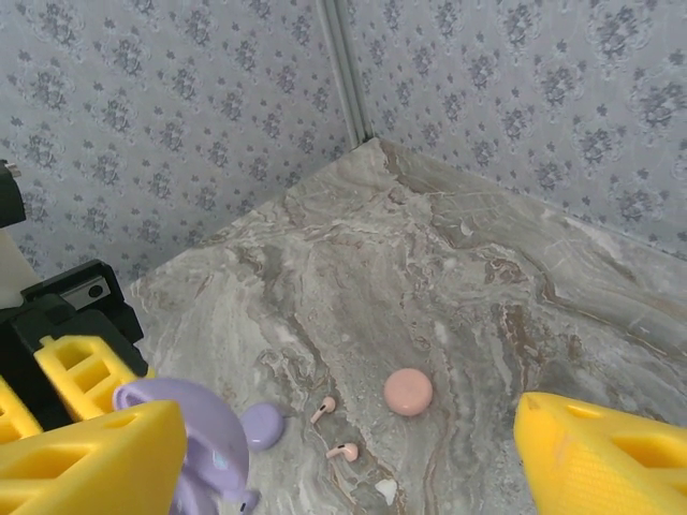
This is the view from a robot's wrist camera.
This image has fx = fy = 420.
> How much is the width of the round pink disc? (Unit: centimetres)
5.0
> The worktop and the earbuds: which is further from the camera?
worktop
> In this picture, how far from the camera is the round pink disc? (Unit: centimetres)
42.2
